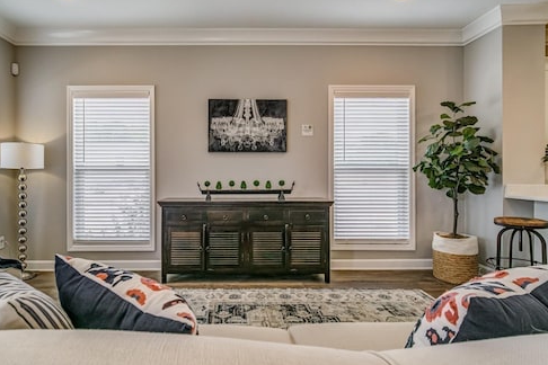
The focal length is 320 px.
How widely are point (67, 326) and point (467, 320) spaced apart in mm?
974

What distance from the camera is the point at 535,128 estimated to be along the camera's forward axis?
346 centimetres

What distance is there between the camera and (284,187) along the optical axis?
3818mm

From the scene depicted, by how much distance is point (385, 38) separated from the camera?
12.5ft

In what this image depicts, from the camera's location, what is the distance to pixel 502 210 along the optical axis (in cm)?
351

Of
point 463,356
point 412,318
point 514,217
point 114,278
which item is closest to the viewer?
point 463,356

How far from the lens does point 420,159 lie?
12.9 ft

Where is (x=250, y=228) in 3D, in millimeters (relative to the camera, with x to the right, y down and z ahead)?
(-254, 469, 3323)

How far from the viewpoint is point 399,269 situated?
3919 mm

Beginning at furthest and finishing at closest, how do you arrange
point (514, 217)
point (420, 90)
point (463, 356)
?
point (420, 90) → point (514, 217) → point (463, 356)

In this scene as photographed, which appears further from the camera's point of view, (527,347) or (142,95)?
(142,95)

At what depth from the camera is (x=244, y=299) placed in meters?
2.89

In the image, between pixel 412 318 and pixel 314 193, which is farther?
pixel 314 193

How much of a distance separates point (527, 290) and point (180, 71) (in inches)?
143

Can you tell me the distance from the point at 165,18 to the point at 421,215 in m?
3.68

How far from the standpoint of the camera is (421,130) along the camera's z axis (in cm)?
395

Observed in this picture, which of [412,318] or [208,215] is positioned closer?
[412,318]

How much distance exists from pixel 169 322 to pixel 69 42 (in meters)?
3.97

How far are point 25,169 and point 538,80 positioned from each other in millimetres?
5485

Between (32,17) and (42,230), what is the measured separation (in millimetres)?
2353

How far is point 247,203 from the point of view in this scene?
330 centimetres

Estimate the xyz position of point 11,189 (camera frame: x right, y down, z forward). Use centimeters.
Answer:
(-303, 8, 346)

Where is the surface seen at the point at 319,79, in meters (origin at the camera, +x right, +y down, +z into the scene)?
(0.53, -1.23, 3.82)
